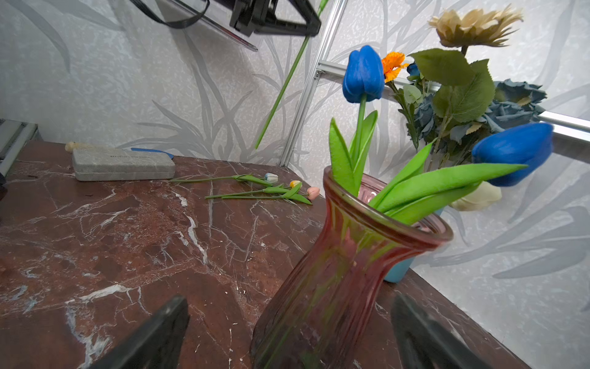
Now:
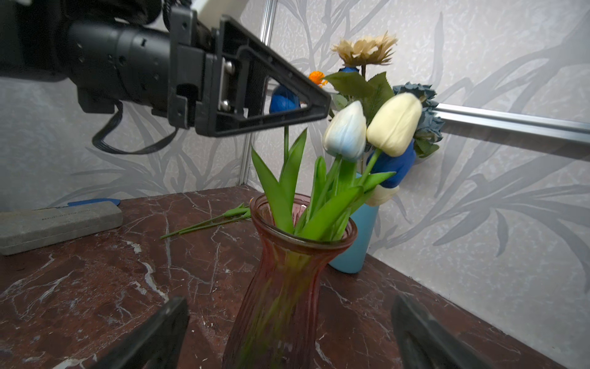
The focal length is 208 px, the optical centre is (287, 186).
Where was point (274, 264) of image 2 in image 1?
[340, 243]
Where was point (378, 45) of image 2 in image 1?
[498, 19]
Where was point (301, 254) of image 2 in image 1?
[384, 238]
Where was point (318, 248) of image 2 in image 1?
[408, 235]
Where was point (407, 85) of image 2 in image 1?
[508, 82]
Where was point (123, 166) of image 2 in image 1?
[180, 125]
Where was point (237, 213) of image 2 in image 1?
[276, 192]
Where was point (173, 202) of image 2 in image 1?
[218, 168]
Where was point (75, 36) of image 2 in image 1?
moved
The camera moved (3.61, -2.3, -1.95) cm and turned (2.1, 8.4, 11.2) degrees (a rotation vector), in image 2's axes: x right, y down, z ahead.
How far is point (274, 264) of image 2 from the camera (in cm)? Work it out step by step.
Same point in image 1: (340, 243)
Lens distortion: small
Without the rotation = (340, 243) rotated by (-2.1, -8.4, -11.2) degrees = (319, 241)
Disparity in x = 319 - 274 = 45 px
Pixels from centre = 319 - 287 = 32 px
Depth = (focal length * move right - pixels from centre * move ahead) / disparity = (208 * 3.61 - 32 * (-1.95)) / 45 = (750.88 - (-62.4)) / 45 = 813.28 / 45 = 18.1 cm
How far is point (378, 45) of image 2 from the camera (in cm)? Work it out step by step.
Same point in image 1: (498, 19)
Lens distortion: small, but non-square pixels can throw off triangulation
Estimated depth: about 29.2 cm
